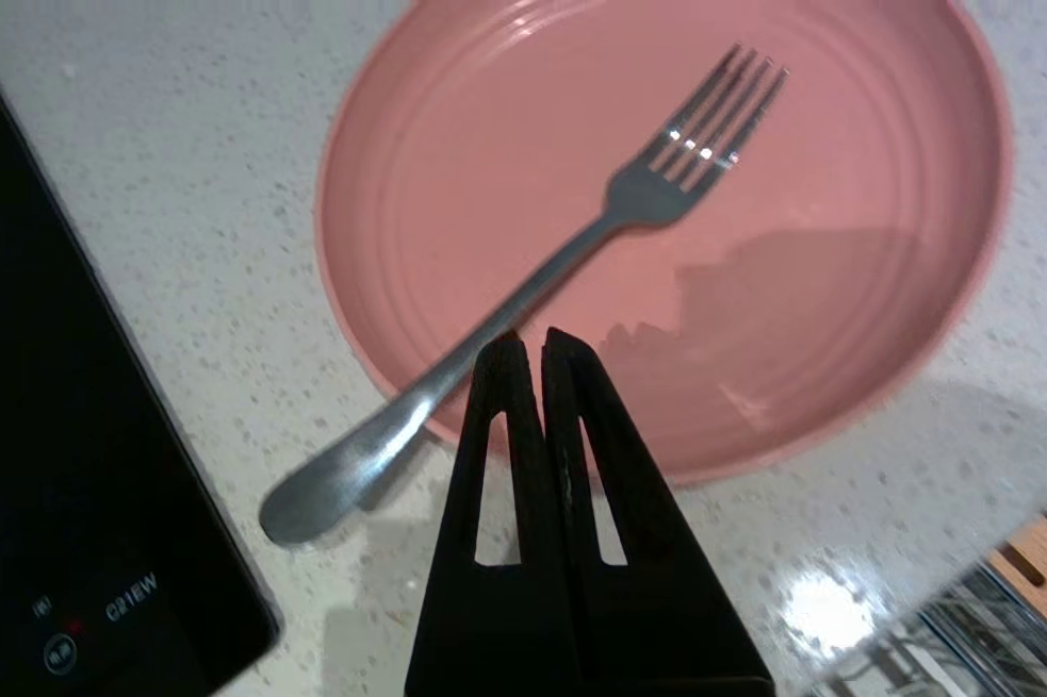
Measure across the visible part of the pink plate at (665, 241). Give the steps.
True size: about 18.2 cm
Edges: (316, 241), (995, 241)
Apparent size = 995 - 316 = 679 px
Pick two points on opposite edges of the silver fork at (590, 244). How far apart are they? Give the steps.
True size: about 20.3 cm
Edges: (279, 543), (767, 75)
Apparent size = sqrt((767 - 279)^2 + (543 - 75)^2) = 676 px
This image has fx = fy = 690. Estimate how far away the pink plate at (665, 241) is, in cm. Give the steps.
Distance from the camera = focal length * true size / apparent size = 690 * 18.2 / 679 = 18.5 cm
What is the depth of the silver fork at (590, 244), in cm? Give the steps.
Distance from the camera = focal length * true size / apparent size = 690 * 20.3 / 676 = 20.7 cm
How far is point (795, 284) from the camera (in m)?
0.200
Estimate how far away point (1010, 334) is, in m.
0.186
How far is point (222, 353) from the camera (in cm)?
24.9
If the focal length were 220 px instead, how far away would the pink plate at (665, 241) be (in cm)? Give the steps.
Distance from the camera = focal length * true size / apparent size = 220 * 18.2 / 679 = 5.9 cm
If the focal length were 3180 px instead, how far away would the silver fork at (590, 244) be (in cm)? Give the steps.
Distance from the camera = focal length * true size / apparent size = 3180 * 20.3 / 676 = 95.5 cm
